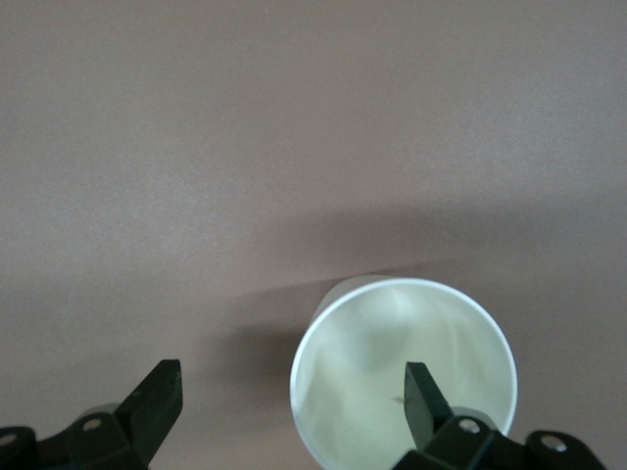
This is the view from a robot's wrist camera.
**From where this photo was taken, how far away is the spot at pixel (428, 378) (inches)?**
It's roughly 5.3 in from the lens.

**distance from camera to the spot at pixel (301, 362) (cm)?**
Its depth is about 15.5 cm.

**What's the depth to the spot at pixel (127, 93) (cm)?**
Somewhere near 20.2 cm.

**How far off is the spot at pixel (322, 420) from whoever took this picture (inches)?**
The depth is 6.5 in.

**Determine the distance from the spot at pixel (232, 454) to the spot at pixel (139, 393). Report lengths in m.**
Just about 0.113 m.

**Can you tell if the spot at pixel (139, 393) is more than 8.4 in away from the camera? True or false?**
False

